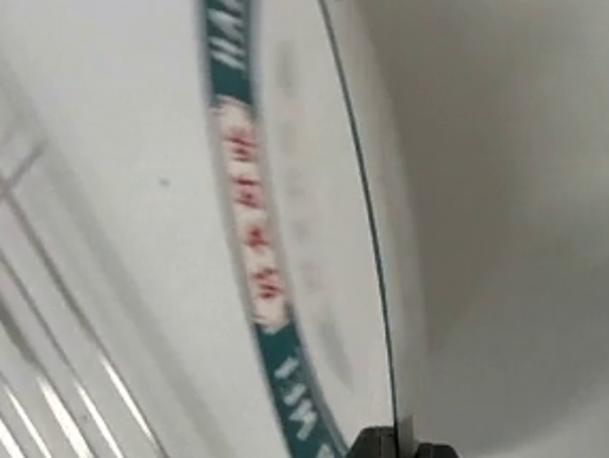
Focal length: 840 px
[request] Is the point at (50, 111) more than 0.2 m from where the picture was taken? Yes or no?
[reply] Yes.
[request] please estimate depth for the point at (107, 231)
(Unit: m) No need to be exact.
[reply] 0.35
[request] I'm wondering how far the point at (107, 231) is from the point at (64, 67). (Unit: m) No need to be exact.
[reply] 0.06
[request] At what distance from the camera does the point at (456, 388) appear (m)? No need to be exact.
[reply] 0.25
[request] Estimate the camera's range to the point at (3, 299). (Unit: m) No need to be exact.
[reply] 0.42
[request] What's the camera depth reading for the point at (64, 67) (m)? No need to be exact.
[reply] 0.33
[request] distance camera the point at (52, 120)
(Unit: m) No need to be exact.
[reply] 0.35
